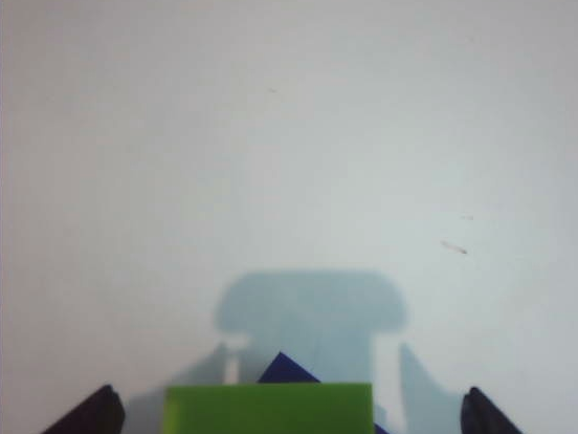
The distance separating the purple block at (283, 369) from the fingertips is 3 inches.
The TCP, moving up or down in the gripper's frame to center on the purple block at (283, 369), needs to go 2 inches down.
